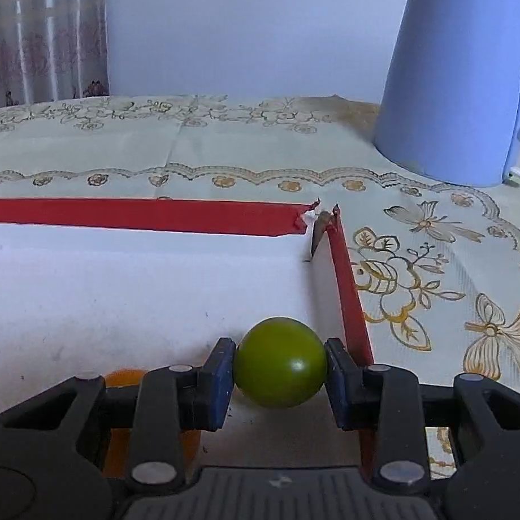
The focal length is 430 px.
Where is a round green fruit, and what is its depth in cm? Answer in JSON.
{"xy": [280, 362], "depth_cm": 12.3}
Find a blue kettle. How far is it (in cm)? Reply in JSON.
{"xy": [475, 69], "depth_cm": 32.1}
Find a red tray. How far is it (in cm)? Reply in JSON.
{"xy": [102, 214], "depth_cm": 22.4}
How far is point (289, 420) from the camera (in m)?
0.159
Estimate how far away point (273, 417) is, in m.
0.160
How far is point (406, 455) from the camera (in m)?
0.060
